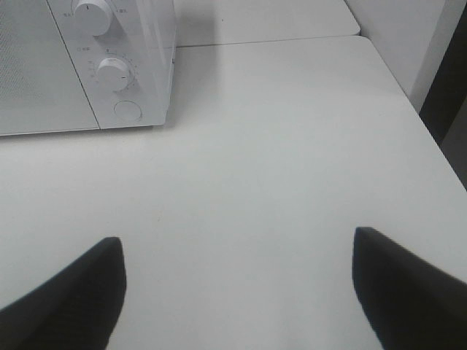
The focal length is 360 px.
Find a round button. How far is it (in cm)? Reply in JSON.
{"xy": [127, 109], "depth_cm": 49.6}
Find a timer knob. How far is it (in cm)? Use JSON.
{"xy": [114, 73], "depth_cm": 43.7}
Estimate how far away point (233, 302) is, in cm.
35.7
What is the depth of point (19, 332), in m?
0.07
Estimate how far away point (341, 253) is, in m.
0.39
